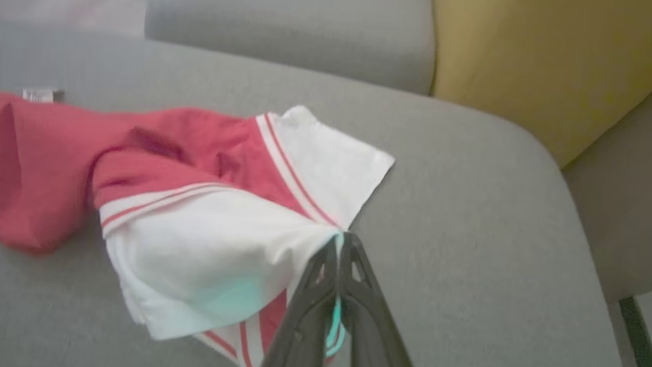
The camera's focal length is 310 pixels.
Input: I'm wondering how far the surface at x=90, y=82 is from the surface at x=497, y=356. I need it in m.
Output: 0.517
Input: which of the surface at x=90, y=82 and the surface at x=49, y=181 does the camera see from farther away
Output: surface at x=90, y=82
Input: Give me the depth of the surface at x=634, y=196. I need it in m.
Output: 0.477
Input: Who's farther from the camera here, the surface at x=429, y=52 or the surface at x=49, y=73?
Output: surface at x=429, y=52
